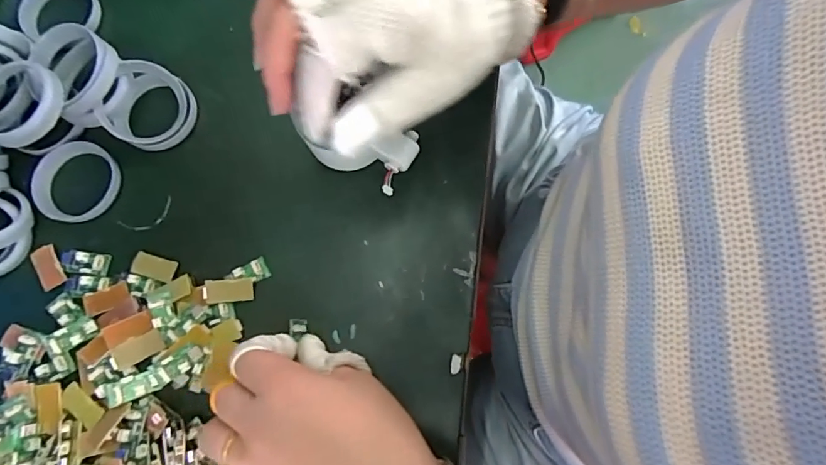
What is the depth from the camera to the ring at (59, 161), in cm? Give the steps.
Edges: (30, 182), (121, 182)
Physical span across the line of sight ≈ 6.6 cm
Span in pixels = 121 - 30 = 91 px
Focal length ≈ 480 px
Distance from the camera = focal length × physical span / span in pixels = 480 × 6.6 / 91 = 34.8 cm
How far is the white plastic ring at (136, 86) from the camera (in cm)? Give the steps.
Edges: (116, 76), (197, 120)
Physical span across the line of sight ≈ 6.7 cm
Span in pixels = √((197 - 116)² + (120 - 76)²) = 92 px
Distance from the camera = focal length × physical span / span in pixels = 480 × 6.7 / 92 = 35.0 cm
